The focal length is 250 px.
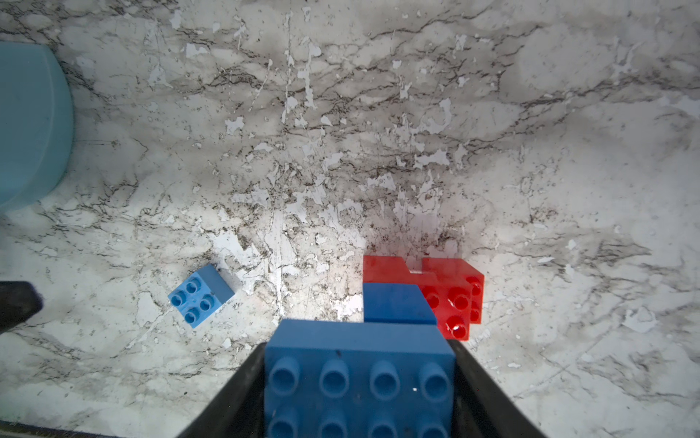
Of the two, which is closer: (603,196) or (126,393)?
(603,196)

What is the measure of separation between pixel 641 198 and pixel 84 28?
441mm

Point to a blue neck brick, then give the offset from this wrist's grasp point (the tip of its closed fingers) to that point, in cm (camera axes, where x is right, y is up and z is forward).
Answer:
[394, 303], offset (1.9, 1.4, 1.7)

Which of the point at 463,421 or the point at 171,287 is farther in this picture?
the point at 171,287

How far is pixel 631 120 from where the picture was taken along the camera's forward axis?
17.7 cm

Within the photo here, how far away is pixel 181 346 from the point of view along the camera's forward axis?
21.7 centimetres

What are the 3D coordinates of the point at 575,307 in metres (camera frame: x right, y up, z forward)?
(0.178, -0.066, 0.195)

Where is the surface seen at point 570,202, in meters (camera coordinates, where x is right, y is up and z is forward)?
(0.166, 0.011, 0.186)

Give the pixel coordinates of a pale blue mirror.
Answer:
(30, 121)

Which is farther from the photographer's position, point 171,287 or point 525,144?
point 171,287

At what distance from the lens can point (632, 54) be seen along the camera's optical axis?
17.3 centimetres

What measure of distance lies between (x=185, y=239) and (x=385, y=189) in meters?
0.17

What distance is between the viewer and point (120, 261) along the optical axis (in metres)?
0.21

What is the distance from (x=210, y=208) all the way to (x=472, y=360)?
0.20 m

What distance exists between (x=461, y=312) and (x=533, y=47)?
18.0 centimetres

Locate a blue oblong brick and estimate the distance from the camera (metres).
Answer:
[360, 382], 0.069 metres

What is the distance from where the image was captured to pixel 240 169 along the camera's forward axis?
195mm

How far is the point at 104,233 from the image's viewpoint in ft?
0.68

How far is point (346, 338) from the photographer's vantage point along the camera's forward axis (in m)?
0.08

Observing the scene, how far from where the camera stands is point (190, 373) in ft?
0.72
